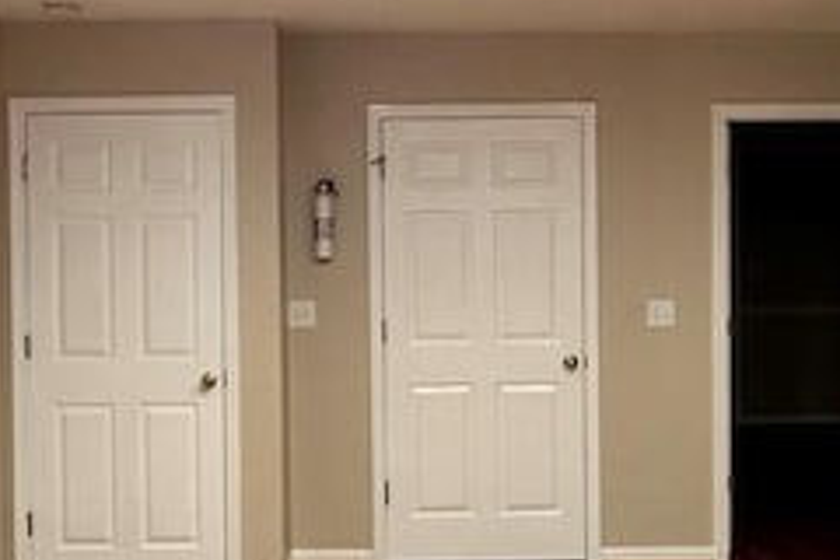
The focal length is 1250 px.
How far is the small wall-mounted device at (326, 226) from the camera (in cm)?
544.1
